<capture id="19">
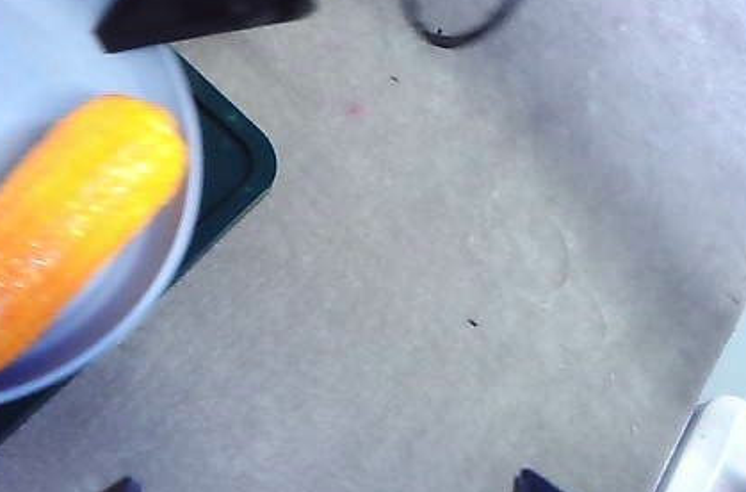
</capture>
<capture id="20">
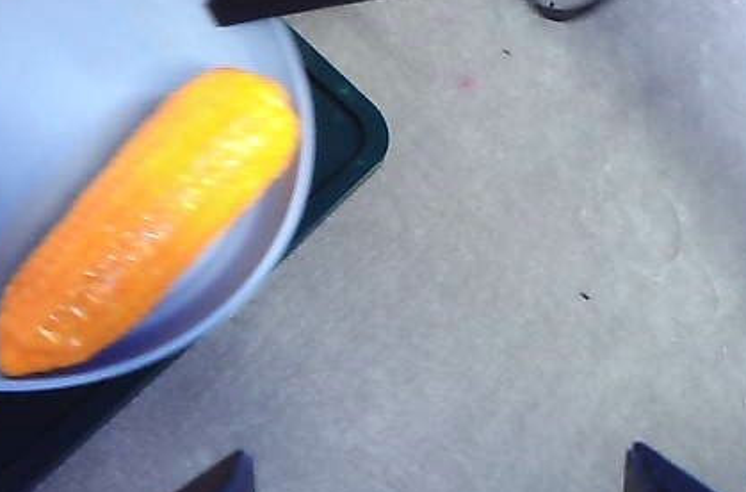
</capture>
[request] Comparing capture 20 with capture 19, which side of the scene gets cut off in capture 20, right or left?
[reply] right
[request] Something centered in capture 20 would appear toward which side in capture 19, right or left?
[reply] left
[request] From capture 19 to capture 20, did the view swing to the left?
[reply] yes
